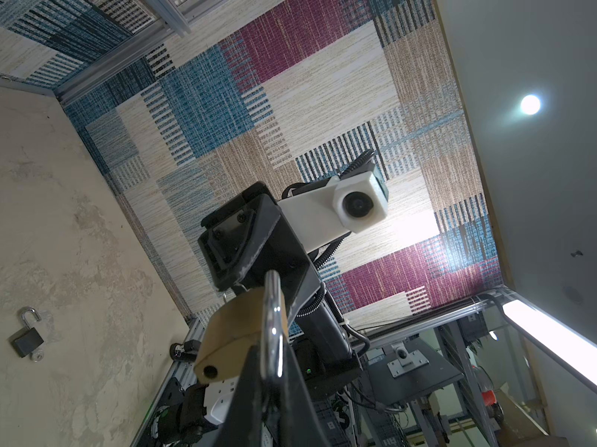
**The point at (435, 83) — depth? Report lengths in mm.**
659 mm.

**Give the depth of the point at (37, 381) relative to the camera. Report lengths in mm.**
356 mm.

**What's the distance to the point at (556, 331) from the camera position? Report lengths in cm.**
64.7 cm.

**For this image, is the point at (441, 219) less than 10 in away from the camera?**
No.

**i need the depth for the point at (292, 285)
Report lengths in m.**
0.191 m.

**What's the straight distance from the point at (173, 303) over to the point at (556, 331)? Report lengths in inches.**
38.0 in.

